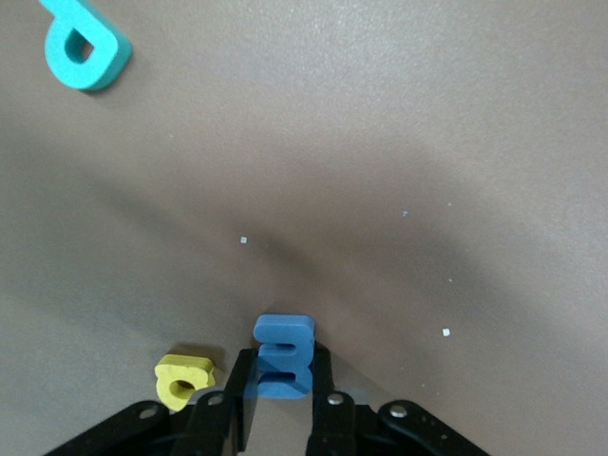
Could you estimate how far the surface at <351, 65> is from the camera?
About 12.1 centimetres.

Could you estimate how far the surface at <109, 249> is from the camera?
About 15.0 centimetres.

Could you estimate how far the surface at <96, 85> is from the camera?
About 12.7 centimetres.

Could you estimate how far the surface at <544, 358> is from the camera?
About 14.5 centimetres.

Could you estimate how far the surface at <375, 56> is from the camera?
About 12.0 centimetres.

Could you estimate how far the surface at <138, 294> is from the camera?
About 15.5 centimetres.

